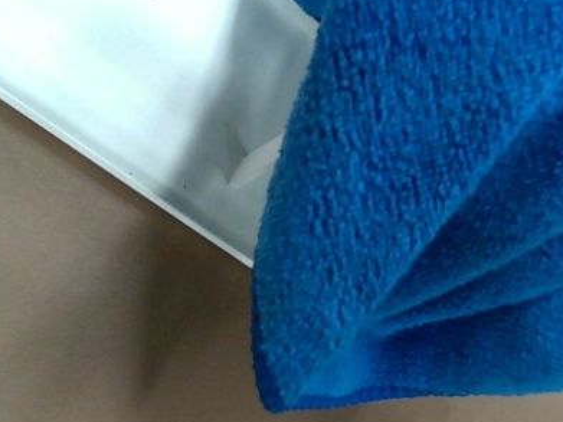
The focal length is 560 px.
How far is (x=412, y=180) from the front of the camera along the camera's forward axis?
104mm

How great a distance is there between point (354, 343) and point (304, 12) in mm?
160

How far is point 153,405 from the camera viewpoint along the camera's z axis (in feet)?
0.64

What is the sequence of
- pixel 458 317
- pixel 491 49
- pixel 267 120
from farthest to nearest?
pixel 267 120
pixel 458 317
pixel 491 49

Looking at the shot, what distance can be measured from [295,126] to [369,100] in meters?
0.02

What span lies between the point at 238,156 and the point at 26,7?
0.09 metres

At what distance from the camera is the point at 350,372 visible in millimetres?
144

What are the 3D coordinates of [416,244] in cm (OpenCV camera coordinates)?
(2.6, 0.6, 10.7)

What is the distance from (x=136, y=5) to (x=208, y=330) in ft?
0.41

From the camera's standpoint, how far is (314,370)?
0.381 ft

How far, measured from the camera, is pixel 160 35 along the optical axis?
0.720 ft

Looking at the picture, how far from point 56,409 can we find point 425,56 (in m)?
0.16

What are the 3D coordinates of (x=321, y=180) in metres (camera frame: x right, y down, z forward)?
(0.008, -0.005, 0.105)

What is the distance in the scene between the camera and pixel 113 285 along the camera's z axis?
0.20 m

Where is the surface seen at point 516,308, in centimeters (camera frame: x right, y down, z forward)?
(5.9, 2.5, 13.8)

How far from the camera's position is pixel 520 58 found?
10.0 cm

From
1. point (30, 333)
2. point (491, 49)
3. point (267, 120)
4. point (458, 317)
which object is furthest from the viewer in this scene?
point (267, 120)

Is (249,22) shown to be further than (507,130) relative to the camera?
Yes

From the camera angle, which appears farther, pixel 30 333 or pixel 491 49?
pixel 30 333

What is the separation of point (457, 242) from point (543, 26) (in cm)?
4.4

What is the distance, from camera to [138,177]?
20.7 cm

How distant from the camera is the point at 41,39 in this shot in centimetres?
20.0
